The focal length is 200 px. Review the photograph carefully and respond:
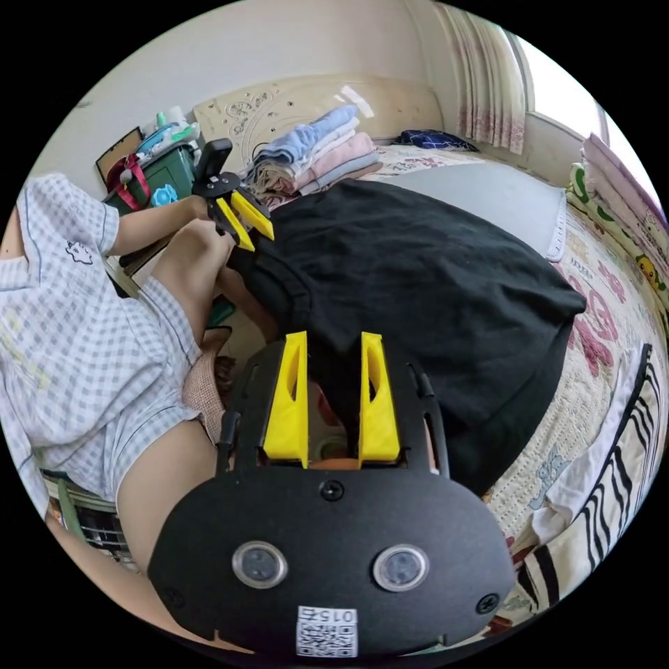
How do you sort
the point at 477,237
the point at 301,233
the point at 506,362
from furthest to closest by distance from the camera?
the point at 301,233 → the point at 477,237 → the point at 506,362

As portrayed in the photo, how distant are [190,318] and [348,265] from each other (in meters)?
0.465

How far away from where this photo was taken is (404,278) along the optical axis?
0.898 ft

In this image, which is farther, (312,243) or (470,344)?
(312,243)

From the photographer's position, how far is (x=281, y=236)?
0.409m

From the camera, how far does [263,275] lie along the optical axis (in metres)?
0.347

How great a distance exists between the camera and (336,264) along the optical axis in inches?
12.48

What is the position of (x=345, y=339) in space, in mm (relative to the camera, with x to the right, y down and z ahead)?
(18, -1, 244)

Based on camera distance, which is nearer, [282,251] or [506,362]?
[506,362]

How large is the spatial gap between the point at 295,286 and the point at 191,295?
0.379 meters

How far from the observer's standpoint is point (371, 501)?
42 millimetres

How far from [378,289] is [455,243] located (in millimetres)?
192

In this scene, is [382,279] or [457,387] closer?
[457,387]

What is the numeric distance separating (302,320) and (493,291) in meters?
0.290

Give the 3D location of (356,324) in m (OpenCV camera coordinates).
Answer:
(0.032, -0.020, 0.252)

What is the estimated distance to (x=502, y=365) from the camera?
0.604ft

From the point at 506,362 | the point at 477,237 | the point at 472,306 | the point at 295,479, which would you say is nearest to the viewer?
the point at 295,479

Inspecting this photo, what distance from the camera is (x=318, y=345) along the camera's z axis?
0.256 metres

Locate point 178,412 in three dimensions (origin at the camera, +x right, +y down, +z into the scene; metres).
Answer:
(-0.321, 0.151, 0.321)

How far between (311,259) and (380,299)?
0.512ft

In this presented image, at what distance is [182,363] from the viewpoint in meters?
0.441

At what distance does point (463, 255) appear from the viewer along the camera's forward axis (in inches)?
10.92

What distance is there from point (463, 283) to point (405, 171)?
0.799 meters
